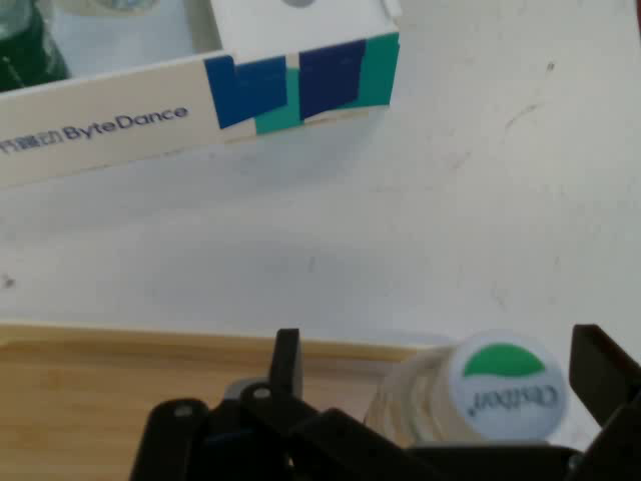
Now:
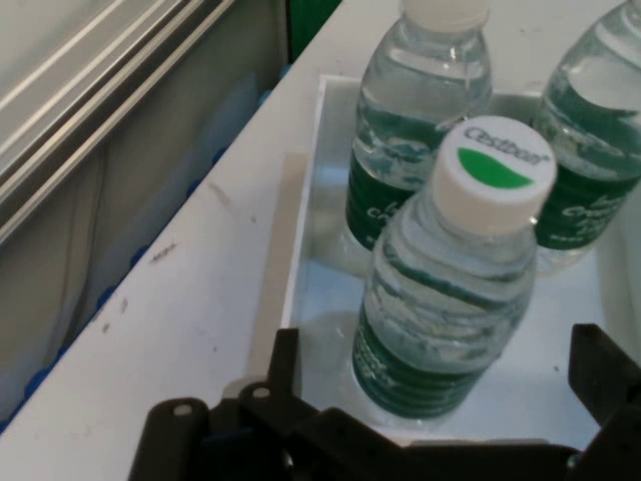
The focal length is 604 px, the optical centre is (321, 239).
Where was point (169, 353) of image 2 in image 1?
out of view
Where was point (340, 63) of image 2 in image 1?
out of view
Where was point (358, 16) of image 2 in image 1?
out of view
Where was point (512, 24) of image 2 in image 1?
out of view
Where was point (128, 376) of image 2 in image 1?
out of view
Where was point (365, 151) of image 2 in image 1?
out of view
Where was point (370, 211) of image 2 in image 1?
out of view
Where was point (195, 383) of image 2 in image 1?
out of view
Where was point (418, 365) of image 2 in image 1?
out of view
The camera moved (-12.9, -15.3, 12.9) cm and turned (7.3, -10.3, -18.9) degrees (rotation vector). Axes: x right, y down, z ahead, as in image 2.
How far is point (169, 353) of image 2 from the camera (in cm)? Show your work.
In image 1: out of view, so can't triangulate
Estimated depth: about 34.0 cm
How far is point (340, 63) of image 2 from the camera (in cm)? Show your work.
In image 1: out of view, so can't triangulate
Estimated depth: about 47.4 cm
